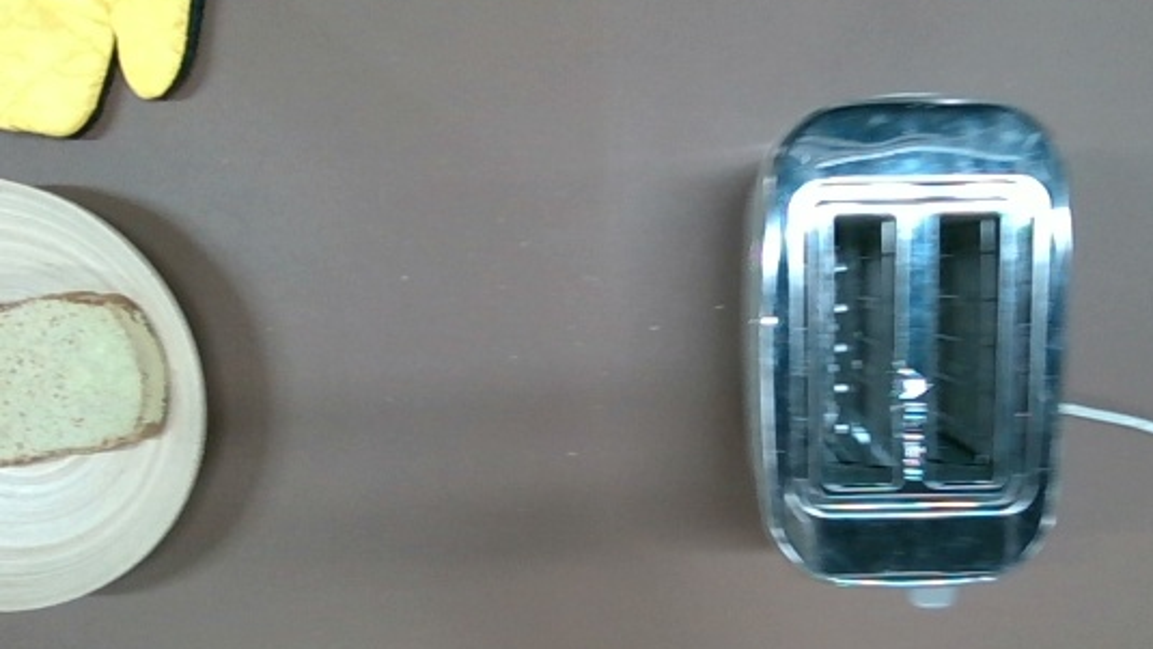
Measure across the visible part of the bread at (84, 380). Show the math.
Physical size ~ 11.0 cm
Edges: (84, 292), (84, 451)
Apparent size = 451 - 292 = 159 px
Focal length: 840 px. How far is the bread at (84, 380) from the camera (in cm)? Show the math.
Distance from the camera = focal length * physical size / apparent size = 840 * 11.0 / 159 = 58.1 cm
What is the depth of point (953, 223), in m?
0.425
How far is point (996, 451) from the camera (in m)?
0.431
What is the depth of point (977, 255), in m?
0.428
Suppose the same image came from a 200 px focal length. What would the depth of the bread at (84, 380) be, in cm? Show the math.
Distance from the camera = focal length * physical size / apparent size = 200 * 11.0 / 159 = 13.8 cm
